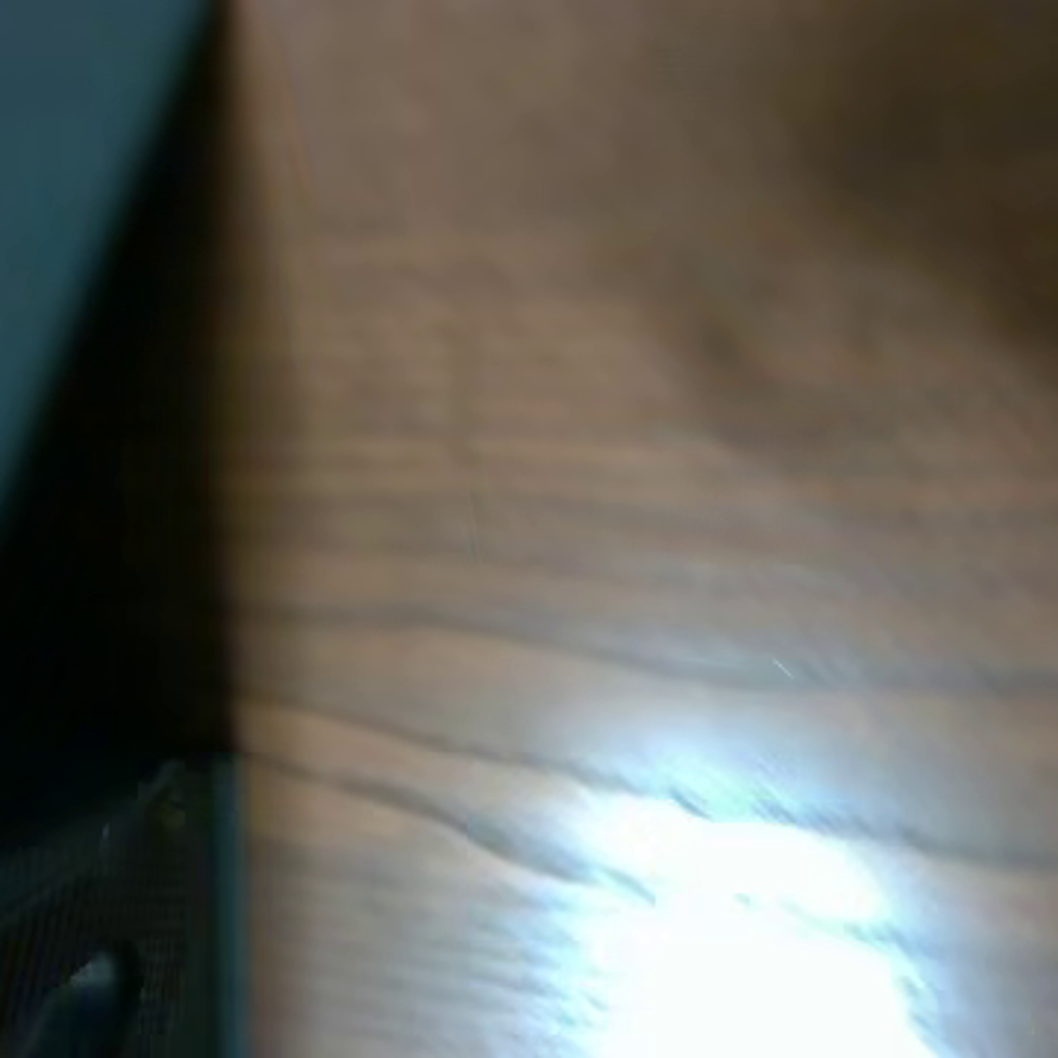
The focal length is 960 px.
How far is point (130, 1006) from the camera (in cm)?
8.4
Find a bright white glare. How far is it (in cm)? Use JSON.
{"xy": [736, 968], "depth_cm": 17.8}
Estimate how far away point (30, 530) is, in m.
0.220
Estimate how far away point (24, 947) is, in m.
0.072
